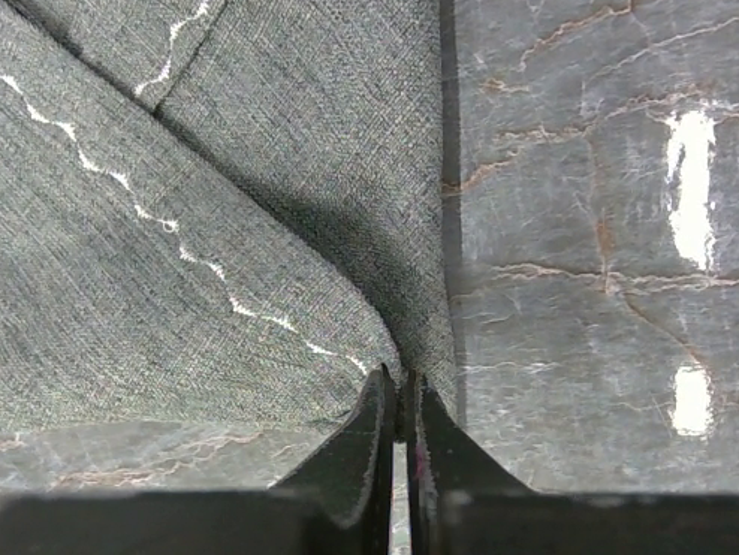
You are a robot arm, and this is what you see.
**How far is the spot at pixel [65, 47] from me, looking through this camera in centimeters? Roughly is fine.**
roughly 18 centimeters

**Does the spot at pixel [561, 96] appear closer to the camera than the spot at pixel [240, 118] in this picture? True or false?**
true

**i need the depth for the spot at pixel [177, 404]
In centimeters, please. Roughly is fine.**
roughly 19 centimeters

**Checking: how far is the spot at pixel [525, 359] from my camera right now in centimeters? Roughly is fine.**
roughly 16 centimeters

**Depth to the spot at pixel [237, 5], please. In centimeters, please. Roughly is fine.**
roughly 16 centimeters

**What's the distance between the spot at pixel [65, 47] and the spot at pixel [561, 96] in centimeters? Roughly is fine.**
roughly 14 centimeters

